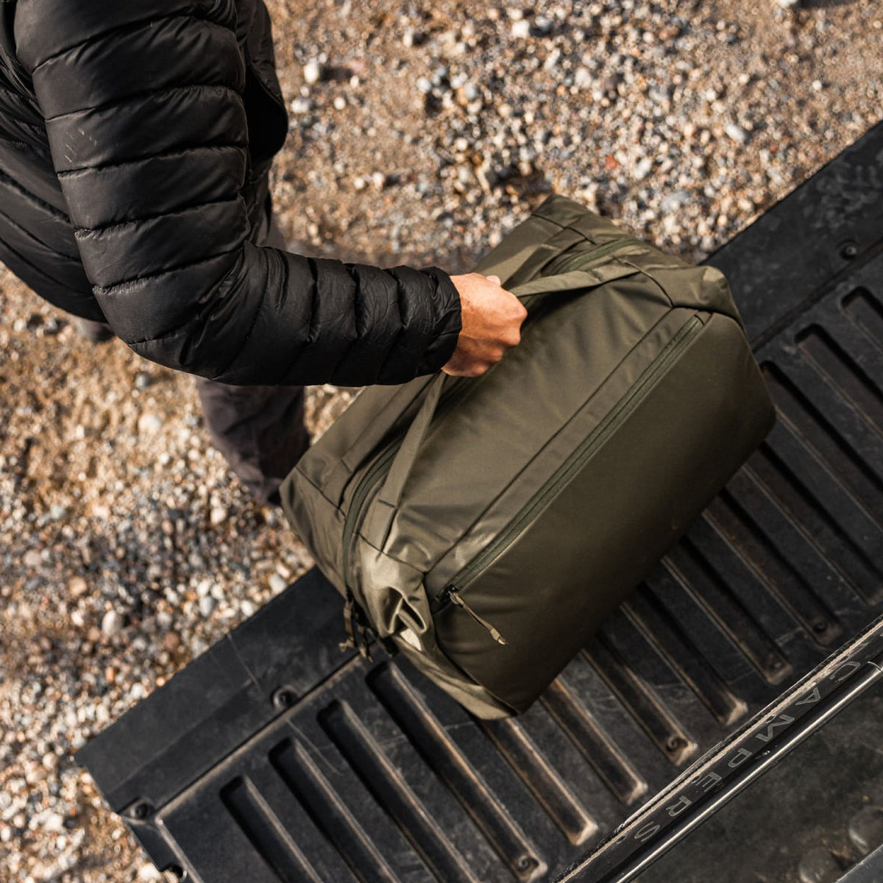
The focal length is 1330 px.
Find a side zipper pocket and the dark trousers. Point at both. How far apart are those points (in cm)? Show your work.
Side zipper pocket: pixel (564, 474), depth ≈ 144.0 cm
Dark trousers: pixel (256, 432), depth ≈ 179.6 cm
Gap in the image plane ≈ 38.4 cm
Depth gap = 179.6 - 144.0 = 35.6 cm
Straight-line distance = sqrt(gap in the image plane^2 + depth gap^2) = sqrt(38.4^2 + 35.6^2) = 52.4 cm
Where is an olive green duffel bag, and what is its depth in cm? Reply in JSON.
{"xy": [536, 464], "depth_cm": 144.0}
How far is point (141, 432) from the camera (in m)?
2.084
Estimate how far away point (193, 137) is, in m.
1.147
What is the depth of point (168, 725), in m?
1.651
